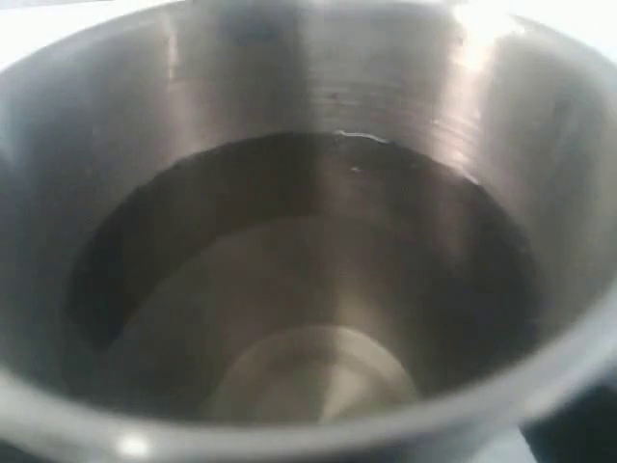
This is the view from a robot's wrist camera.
From where the picture was taken, the spot at pixel (605, 389) is about 83 mm away.
The spot at pixel (594, 431) has a depth from the camera of 85 mm.
The vector from the spot at pixel (594, 431) to the spot at pixel (605, 389) has a length of 8 mm.
